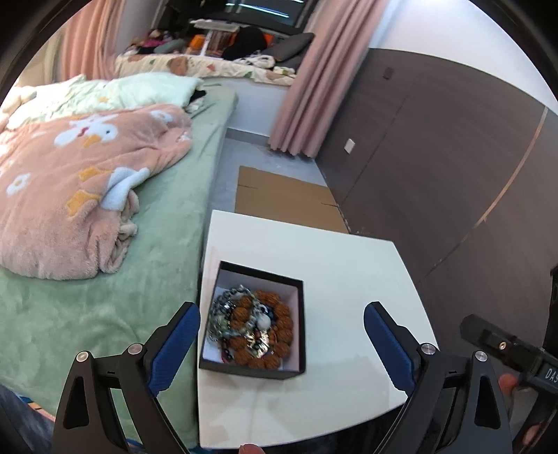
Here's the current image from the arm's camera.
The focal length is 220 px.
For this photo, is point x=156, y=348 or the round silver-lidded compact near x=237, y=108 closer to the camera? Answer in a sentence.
This photo doesn't show any round silver-lidded compact.
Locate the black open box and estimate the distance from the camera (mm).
x=297, y=331, 227 mm
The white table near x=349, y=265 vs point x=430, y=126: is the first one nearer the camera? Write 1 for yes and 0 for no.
1
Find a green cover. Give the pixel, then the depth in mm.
x=167, y=244, 294 mm
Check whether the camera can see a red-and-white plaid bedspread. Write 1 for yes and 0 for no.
0
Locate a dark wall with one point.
x=453, y=157
